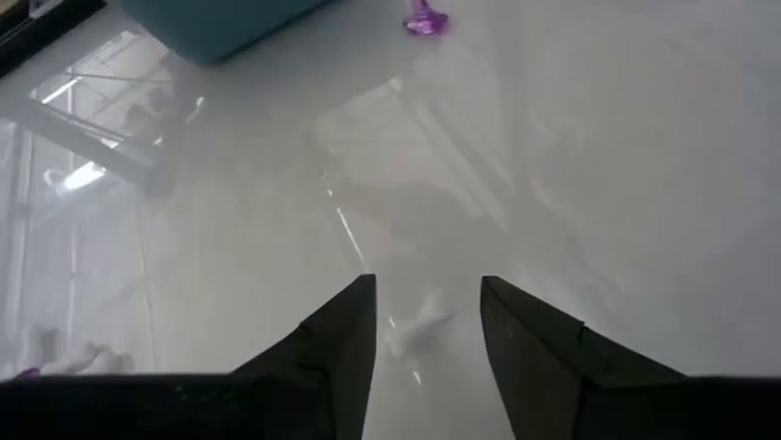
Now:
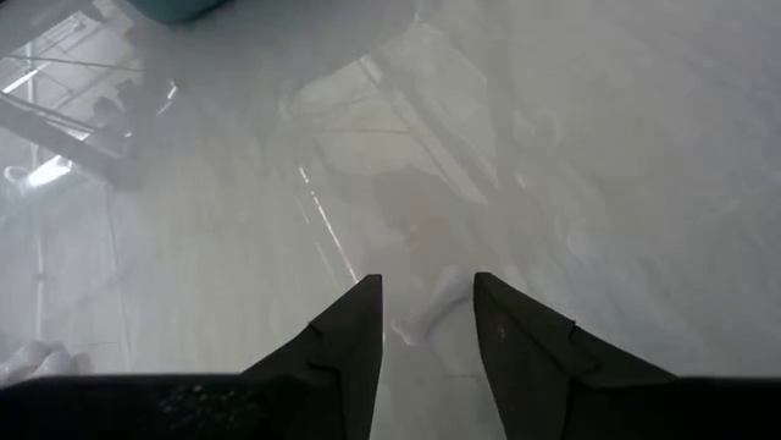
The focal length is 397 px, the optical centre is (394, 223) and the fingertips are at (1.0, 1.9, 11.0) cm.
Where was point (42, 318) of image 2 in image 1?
[73, 317]
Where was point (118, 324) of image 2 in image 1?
[144, 322]
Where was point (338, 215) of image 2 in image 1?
[356, 226]
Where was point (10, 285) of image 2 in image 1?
[49, 281]
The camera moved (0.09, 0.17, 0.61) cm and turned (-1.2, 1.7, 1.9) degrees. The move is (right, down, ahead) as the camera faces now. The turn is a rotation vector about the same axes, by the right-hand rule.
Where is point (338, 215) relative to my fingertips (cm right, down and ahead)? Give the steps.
In image 1: (356, 226)
Lens distortion: small
Corrected for the turn = (356, 226) rotated by (1.2, -1.7, -1.9) degrees = (344, 219)
Disparity in x = 344 - 338 = 6 px, too small to triangulate
Depth by eye ≈ 12.0 cm
Right of the camera = (x - centre x) * depth / focal length = (338 - 394) * 12.0 / 397 = -1.7 cm
Down from the camera = (y - centre y) * depth / focal length = (215 - 223) * 12.0 / 397 = -0.2 cm
From the fingertips = (right, down, depth) - fingertips = (-1.7, -0.2, 12.0) - (1.0, 1.9, 11.0) = (-2.7, -2.1, 1.0) cm
Is that point where the fingertips would close? no
